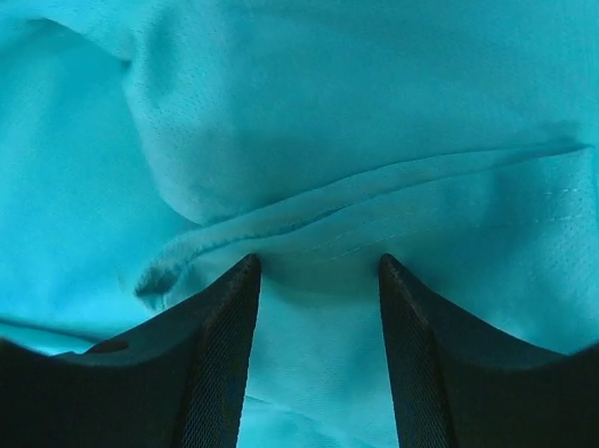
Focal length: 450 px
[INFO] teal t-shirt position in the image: (367, 78)
